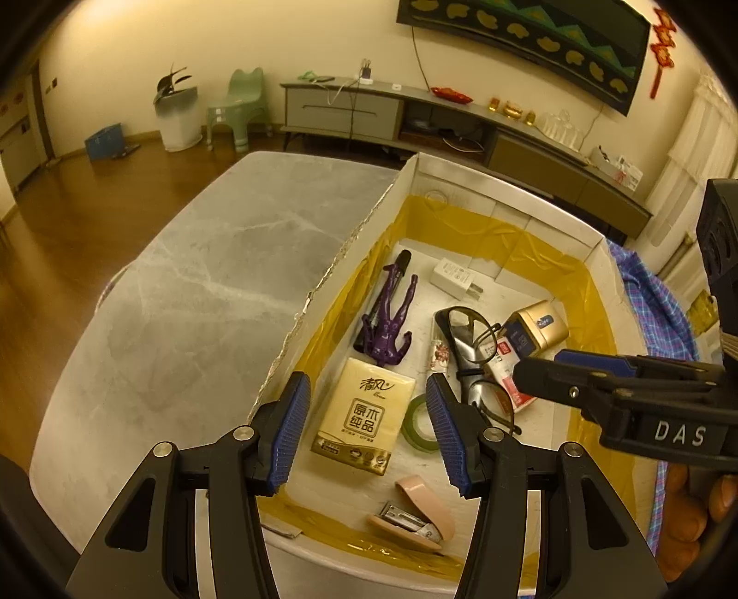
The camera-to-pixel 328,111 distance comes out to 117 cm.
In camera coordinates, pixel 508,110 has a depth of 116 cm.
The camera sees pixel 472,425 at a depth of 8 cm.
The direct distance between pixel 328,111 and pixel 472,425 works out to 150 cm.
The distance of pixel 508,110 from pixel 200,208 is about 162 cm.
